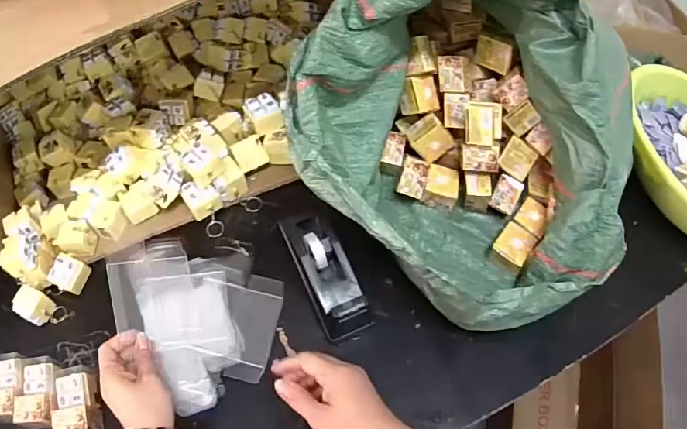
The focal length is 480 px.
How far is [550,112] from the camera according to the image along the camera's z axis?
0.543 meters

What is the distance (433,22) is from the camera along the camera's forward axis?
69.1 cm

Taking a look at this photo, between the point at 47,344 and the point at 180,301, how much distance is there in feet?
0.734

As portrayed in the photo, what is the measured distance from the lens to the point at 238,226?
2.105 ft

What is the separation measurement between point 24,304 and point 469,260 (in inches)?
24.05

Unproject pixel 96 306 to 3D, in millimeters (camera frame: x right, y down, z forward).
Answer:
(-337, 121, 581)

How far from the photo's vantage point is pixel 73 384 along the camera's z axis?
1.534 feet

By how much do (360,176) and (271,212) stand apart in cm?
14.5

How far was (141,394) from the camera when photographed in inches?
15.53

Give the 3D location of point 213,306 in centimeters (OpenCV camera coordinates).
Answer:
(-14.9, 10.5, 52.4)

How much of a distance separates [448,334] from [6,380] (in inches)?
22.70

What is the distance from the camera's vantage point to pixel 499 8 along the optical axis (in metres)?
0.559

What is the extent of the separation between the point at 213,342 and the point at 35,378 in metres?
0.242

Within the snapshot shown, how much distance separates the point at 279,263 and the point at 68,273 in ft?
0.947

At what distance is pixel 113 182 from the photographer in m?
0.617

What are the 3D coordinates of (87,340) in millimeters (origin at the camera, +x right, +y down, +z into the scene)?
(-338, 162, 548)

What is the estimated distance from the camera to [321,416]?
0.390 m

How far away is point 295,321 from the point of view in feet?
1.867
